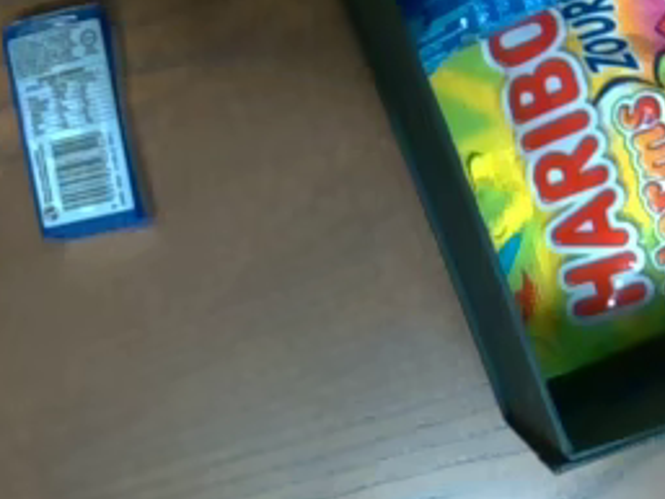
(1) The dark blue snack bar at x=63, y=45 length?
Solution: Around 7.7 cm, longest side.
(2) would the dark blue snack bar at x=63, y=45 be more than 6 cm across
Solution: No.
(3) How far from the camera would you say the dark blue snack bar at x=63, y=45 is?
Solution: That's 29.5 cm.
